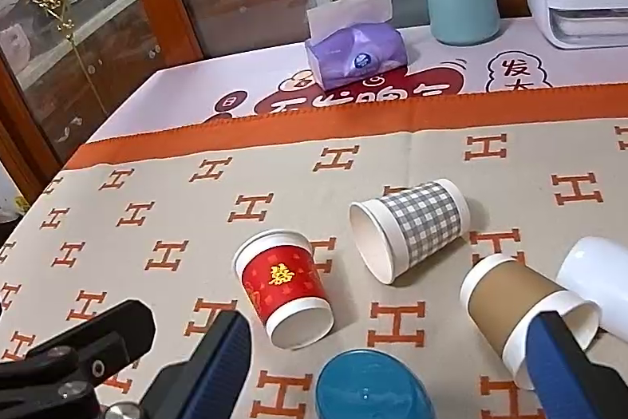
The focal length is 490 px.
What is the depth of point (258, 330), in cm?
39.5
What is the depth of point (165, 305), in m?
0.435
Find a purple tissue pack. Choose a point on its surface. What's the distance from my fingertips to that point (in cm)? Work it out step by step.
Where the fingertips would meet: at (391, 323), depth ≈ 12.9 cm
Purple tissue pack: at (357, 51), depth ≈ 68.5 cm
Forward = object depth - fingertip depth = 68.5 - 12.9 = 55.6 cm
Right of the fingertips ≈ -4.5 cm
Down from the fingertips ≈ -23.4 cm
Total distance = √(forward² + right² + down²) = √(55.6² + (-4.5)² + (-23.4)²) = 60.5 cm
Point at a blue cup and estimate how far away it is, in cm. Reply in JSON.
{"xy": [375, 412], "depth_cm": 22.2}
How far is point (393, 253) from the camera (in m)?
0.374
